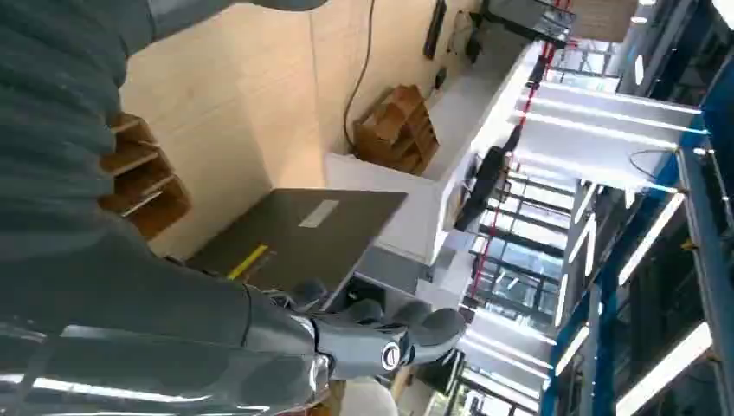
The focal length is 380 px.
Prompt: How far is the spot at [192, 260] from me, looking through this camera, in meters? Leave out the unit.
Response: 0.503

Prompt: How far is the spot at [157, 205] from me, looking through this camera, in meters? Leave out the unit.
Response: 0.316

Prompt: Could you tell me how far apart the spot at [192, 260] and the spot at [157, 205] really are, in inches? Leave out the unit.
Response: 8.2

